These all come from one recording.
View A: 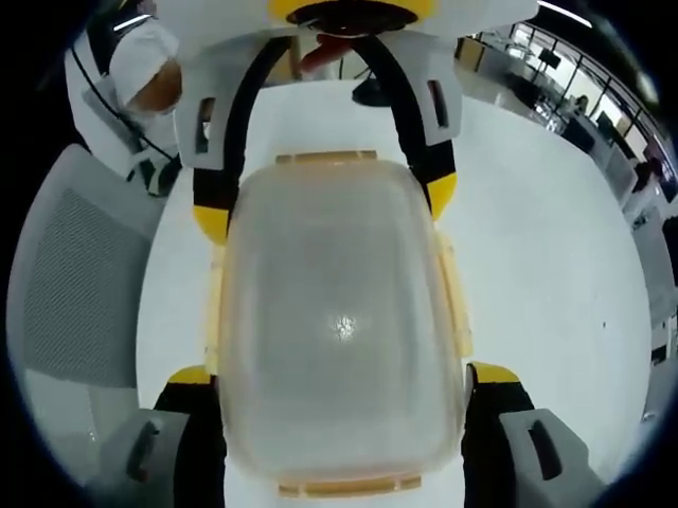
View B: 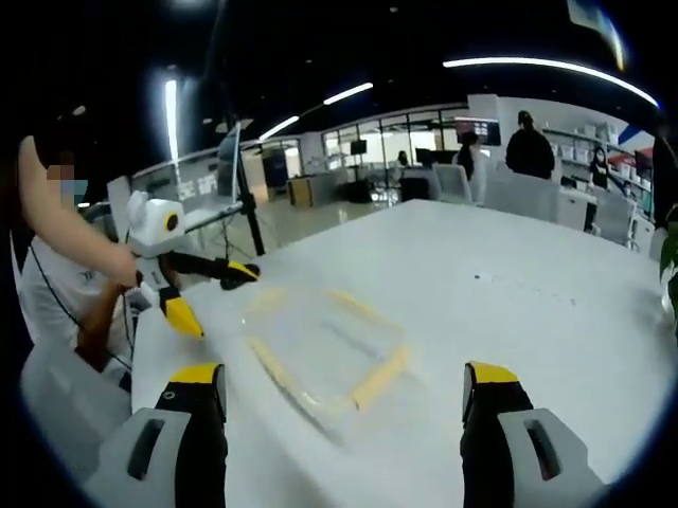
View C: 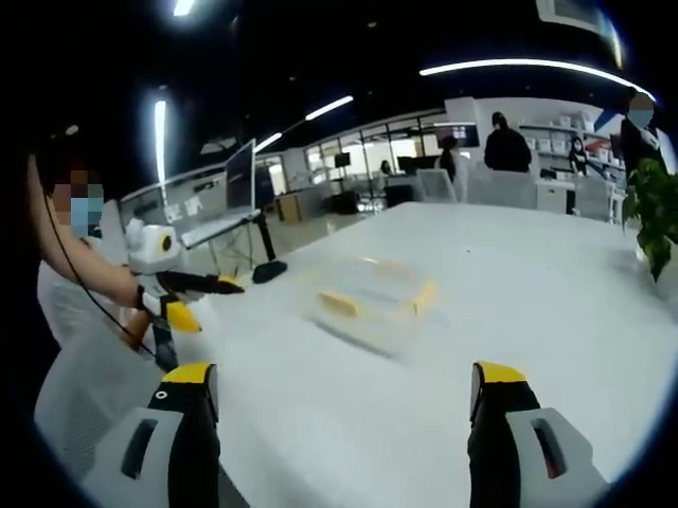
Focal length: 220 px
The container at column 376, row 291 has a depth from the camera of 40.6 cm.
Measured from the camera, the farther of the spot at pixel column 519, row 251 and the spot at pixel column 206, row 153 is the spot at pixel column 206, row 153.
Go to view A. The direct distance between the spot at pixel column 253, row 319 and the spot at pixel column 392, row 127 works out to 28.5 cm.
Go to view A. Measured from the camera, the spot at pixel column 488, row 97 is 204.3 cm away.
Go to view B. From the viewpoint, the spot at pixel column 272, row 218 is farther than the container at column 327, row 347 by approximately 418.1 cm.
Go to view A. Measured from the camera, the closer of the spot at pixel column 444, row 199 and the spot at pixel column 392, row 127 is the spot at pixel column 444, row 199.
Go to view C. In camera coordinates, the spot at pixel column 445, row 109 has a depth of 440.7 cm.
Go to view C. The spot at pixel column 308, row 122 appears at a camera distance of 511.9 cm.
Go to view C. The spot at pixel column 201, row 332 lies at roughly 36.0 cm from the camera.
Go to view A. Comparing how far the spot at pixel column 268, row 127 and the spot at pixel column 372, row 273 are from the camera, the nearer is the spot at pixel column 372, row 273.
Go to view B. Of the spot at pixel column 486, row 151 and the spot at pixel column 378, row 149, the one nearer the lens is the spot at pixel column 486, row 151.
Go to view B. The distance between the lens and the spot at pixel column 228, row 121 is 61.3 cm.
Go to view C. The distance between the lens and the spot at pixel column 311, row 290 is 45.4 cm.
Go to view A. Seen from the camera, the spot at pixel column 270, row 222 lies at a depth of 11.3 cm.
